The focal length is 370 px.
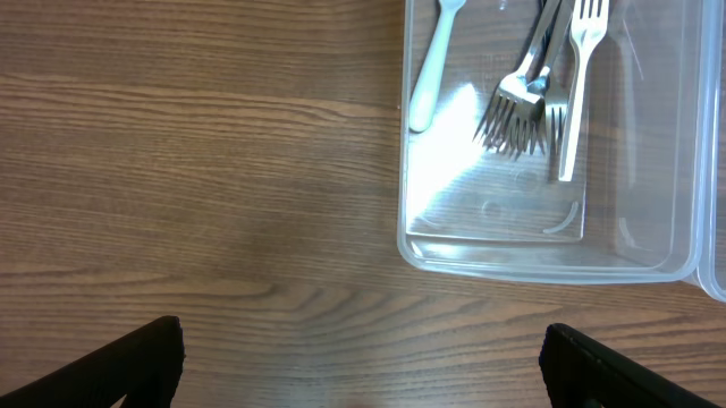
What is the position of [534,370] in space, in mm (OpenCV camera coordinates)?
(148, 143, 318)

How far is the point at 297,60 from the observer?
1.037ft

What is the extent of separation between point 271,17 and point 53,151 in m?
0.220

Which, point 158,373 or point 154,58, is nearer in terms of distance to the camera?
point 158,373

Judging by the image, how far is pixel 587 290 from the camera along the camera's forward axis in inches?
12.55

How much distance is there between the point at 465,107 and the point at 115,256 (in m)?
0.328

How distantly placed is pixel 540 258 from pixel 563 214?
43 mm

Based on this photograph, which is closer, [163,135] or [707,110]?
[707,110]

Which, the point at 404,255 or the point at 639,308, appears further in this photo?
the point at 639,308

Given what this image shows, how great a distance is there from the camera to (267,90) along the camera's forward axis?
31.6cm

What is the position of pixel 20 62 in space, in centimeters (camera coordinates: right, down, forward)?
(-29.5, -12.3, 31.3)

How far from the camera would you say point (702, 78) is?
0.737 ft

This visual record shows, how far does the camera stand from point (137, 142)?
1.031ft

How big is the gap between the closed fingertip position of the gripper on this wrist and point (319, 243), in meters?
0.224

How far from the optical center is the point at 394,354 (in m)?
0.317

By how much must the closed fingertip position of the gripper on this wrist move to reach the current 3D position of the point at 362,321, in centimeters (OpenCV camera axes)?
(-0.1, 6.6, 22.1)

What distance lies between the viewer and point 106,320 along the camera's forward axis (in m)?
0.314

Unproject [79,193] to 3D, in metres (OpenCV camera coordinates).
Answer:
(-0.245, -0.011, 0.314)

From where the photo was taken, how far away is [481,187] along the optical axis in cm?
31.8

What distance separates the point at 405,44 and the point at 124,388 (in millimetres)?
309

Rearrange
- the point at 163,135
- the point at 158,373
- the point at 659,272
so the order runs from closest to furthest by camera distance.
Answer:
the point at 158,373 < the point at 659,272 < the point at 163,135

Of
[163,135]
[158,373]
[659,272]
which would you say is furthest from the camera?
[163,135]

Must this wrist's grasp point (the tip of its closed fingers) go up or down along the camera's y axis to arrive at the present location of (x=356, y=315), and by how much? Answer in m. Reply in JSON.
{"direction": "down", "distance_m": 0.061}

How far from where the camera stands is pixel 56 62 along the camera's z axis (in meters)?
0.314

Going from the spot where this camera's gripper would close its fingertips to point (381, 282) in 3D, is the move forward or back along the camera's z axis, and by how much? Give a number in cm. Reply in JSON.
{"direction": "forward", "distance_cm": 22.2}

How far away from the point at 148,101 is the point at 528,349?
0.392 metres

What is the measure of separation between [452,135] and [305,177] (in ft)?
0.429
